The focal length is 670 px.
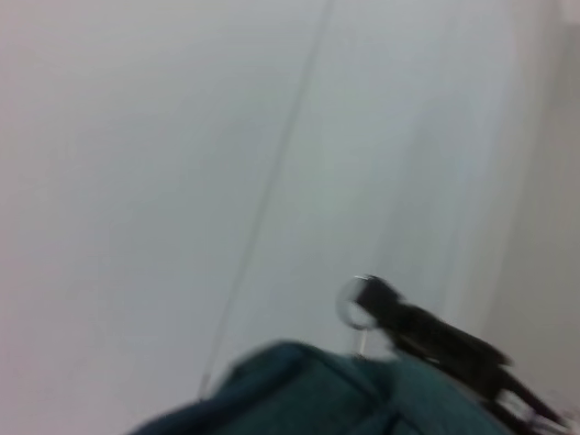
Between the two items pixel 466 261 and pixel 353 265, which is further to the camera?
pixel 466 261

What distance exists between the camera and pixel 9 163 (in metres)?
0.47

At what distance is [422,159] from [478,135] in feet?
0.77

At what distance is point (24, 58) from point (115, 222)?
0.15 meters

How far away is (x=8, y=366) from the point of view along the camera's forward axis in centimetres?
49.9

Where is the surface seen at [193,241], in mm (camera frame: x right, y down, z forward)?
(-92, 23, 641)

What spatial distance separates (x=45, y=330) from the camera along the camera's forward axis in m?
0.52

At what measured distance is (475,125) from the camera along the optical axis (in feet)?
3.93

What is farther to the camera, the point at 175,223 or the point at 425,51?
the point at 425,51

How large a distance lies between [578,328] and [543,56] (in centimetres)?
60.0

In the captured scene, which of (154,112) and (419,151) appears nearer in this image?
(154,112)

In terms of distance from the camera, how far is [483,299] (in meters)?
1.47

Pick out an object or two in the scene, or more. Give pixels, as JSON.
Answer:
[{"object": "blue bag", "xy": [331, 421]}]

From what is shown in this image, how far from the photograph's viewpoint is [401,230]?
1.03 metres

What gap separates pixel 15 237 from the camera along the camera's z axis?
481 millimetres

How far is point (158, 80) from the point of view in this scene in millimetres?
562

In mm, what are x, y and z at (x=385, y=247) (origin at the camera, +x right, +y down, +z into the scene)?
(142, 45, 998)

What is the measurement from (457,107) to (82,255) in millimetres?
757
